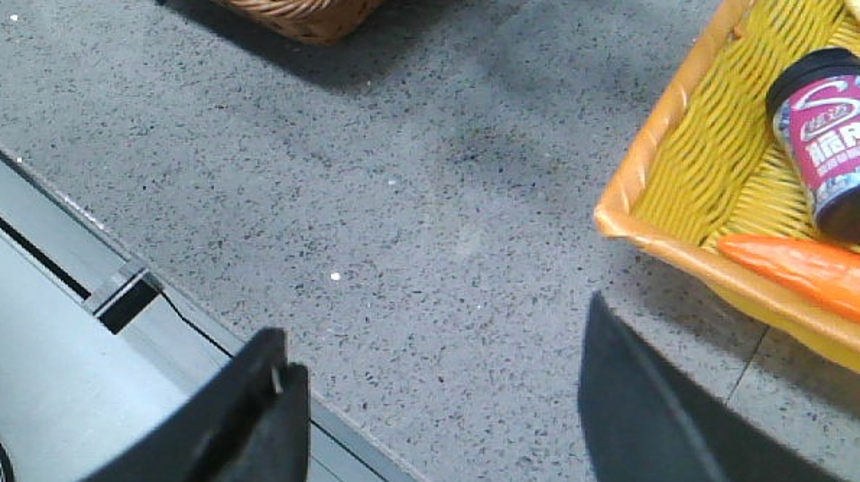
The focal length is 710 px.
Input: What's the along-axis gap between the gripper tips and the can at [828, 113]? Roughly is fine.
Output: 21 cm.
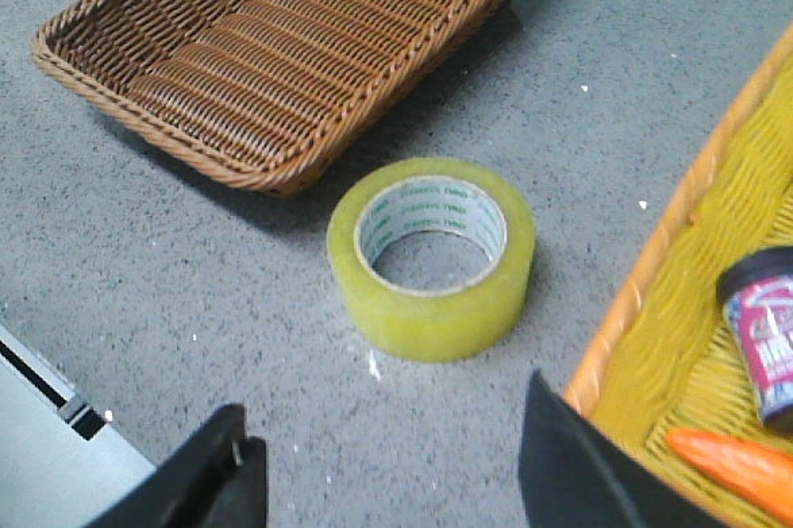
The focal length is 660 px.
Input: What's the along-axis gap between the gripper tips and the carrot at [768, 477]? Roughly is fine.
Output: 13 cm.
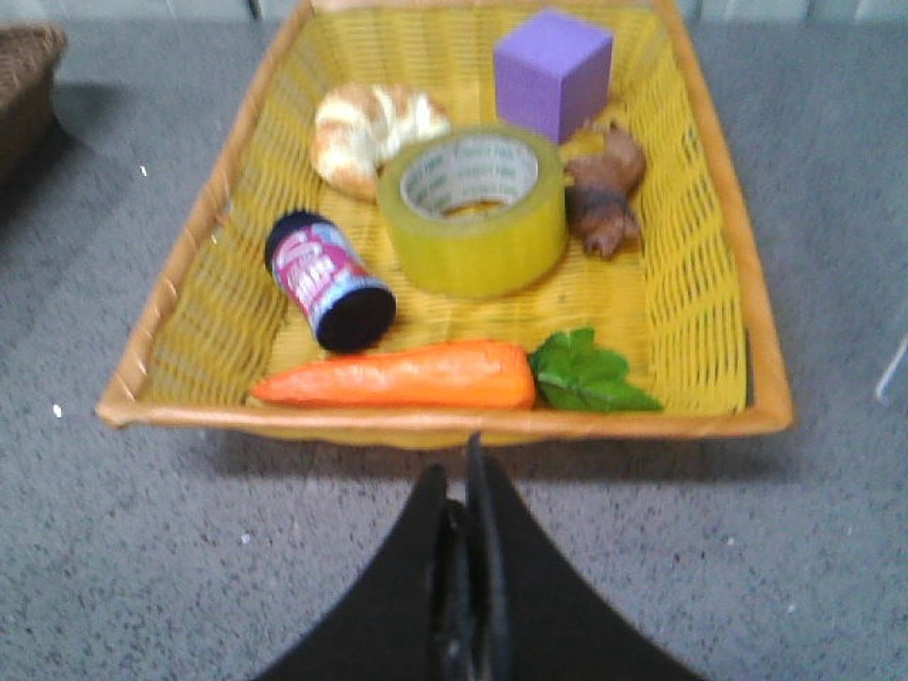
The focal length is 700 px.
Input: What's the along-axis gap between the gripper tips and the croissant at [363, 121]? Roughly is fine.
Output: 38 cm.
